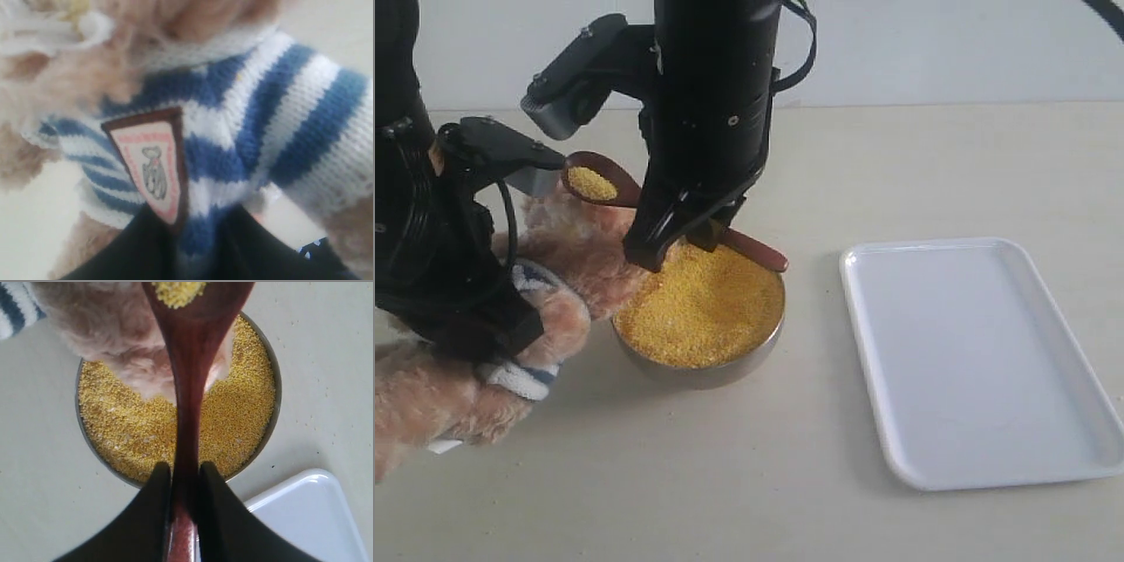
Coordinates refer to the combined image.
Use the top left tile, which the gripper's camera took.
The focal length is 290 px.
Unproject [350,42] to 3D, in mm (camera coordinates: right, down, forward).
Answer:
(125, -64, 219)

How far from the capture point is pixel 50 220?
1.004 feet

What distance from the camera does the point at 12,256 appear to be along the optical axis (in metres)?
0.335

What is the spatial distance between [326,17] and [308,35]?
17 mm

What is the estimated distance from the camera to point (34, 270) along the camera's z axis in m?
0.342

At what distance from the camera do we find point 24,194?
0.294 m

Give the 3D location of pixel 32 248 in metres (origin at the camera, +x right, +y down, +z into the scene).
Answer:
(-0.172, 0.136, 0.326)

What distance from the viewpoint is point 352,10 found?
0.683 feet

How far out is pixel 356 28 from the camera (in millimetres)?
215

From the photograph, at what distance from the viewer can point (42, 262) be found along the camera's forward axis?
0.335 metres

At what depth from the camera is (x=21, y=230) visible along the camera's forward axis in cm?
31.5
